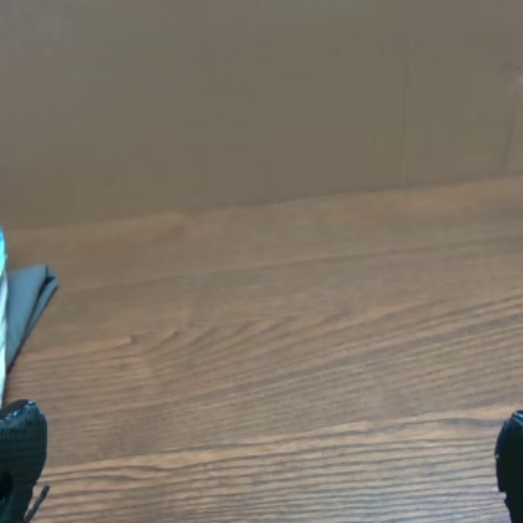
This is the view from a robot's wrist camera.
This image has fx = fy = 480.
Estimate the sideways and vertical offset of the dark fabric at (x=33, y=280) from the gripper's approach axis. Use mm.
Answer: left by 225 mm, down by 139 mm
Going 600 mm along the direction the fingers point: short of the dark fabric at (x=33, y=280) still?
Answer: no
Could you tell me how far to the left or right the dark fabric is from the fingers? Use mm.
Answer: left by 225 mm
